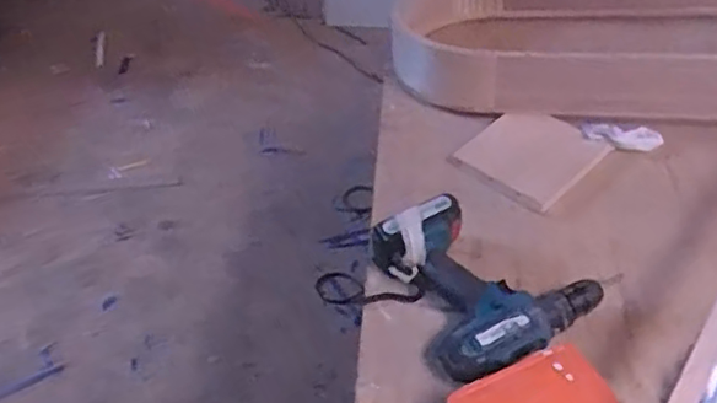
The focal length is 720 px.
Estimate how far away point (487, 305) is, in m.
0.776
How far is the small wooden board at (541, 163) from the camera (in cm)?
98.3
